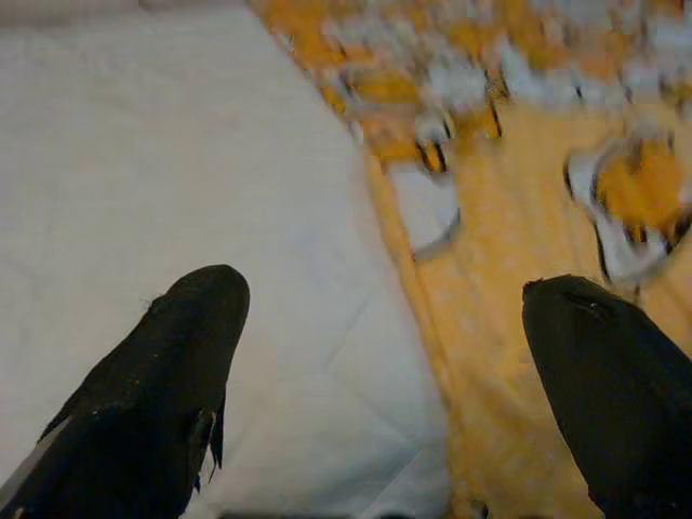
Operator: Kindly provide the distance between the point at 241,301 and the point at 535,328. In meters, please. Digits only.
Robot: 0.06
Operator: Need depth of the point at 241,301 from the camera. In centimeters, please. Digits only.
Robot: 10
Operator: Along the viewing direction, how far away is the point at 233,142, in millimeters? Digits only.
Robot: 498
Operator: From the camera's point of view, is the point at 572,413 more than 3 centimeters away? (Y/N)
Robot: Y.
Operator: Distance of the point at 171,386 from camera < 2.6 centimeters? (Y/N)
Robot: N.
